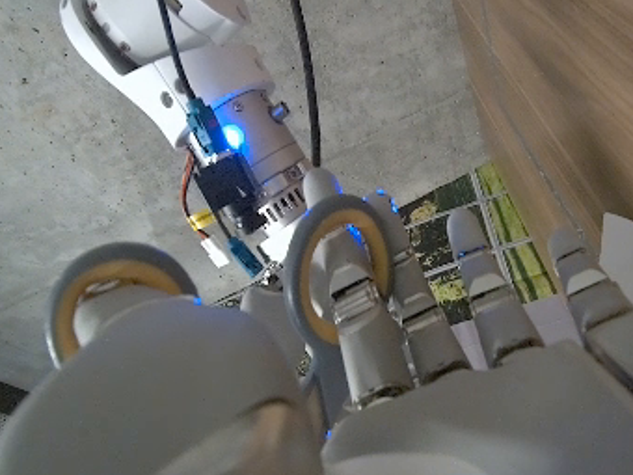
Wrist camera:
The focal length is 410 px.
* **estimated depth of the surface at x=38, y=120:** 88 centimetres
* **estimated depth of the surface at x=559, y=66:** 33 centimetres
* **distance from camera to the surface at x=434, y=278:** 80 centimetres
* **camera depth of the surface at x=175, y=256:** 111 centimetres
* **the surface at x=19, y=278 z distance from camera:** 114 centimetres
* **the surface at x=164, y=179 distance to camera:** 97 centimetres
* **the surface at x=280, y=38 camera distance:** 78 centimetres
